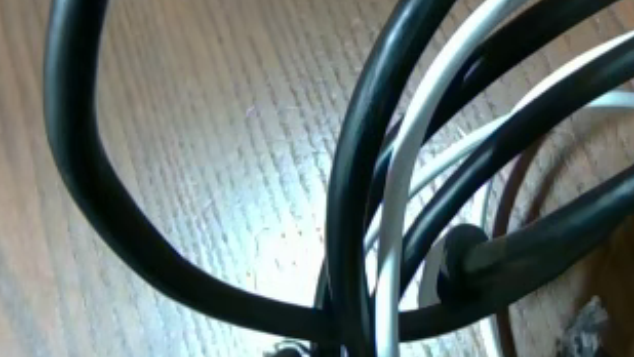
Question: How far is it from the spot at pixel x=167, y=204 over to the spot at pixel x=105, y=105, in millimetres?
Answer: approximately 38 mm

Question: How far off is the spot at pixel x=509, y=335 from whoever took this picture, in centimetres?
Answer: approximately 13.7 cm

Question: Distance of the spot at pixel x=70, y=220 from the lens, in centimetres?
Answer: approximately 21.1 cm

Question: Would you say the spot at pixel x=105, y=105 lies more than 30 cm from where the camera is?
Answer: no

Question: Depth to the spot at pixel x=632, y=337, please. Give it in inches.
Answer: approximately 4.8 in

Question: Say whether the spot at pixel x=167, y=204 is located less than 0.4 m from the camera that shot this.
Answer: yes

